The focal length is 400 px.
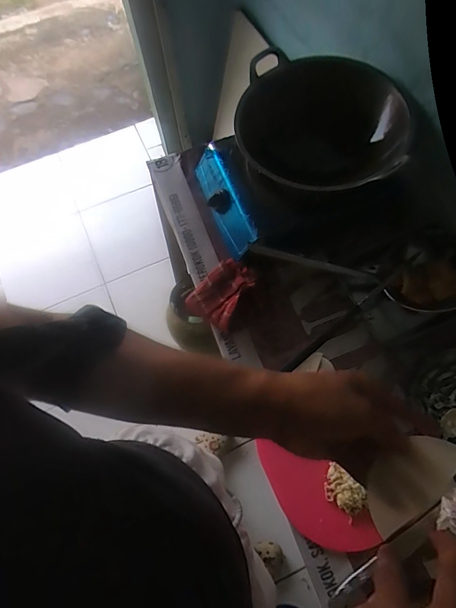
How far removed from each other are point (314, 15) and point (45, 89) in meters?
1.596

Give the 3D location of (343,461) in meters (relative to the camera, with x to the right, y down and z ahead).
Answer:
(0.094, 0.127, 0.322)

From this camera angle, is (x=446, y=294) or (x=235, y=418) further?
(x=446, y=294)

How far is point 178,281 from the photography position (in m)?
1.289

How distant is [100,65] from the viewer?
223.5 centimetres

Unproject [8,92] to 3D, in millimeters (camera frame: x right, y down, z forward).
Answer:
(-1294, -1245, 2340)

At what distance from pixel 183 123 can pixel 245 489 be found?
59.04 inches

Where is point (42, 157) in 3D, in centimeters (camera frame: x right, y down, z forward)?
(-92.9, -73.7, 199.1)

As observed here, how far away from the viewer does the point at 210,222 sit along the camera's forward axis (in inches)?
34.74

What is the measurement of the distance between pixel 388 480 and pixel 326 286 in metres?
0.533

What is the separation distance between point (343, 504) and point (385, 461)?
40.9 centimetres

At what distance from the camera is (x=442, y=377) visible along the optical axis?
73.1cm

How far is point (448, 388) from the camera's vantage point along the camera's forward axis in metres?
0.724

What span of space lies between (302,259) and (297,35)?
102.8cm

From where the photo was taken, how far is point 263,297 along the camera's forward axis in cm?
82.2

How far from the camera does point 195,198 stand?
922mm

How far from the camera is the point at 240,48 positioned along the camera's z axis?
1432 millimetres

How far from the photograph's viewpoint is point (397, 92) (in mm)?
718

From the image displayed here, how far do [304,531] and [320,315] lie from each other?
0.397m

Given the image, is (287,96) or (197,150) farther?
(197,150)

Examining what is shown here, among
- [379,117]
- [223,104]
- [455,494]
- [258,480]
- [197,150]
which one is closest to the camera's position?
[455,494]

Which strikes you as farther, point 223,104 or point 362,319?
point 223,104

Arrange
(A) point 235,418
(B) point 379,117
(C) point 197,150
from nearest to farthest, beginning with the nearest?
1. (A) point 235,418
2. (B) point 379,117
3. (C) point 197,150
